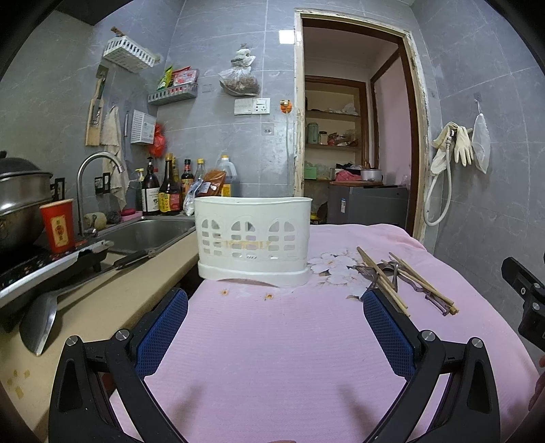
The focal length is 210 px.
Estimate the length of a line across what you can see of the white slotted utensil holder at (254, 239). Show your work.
Physical size ≈ 17.5 cm
Opposite edges: (197, 241), (308, 241)
Apparent size = 308 − 197 = 111 px
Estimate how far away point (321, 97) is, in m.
2.009
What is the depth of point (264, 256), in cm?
29.8
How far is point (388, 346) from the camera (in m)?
0.072
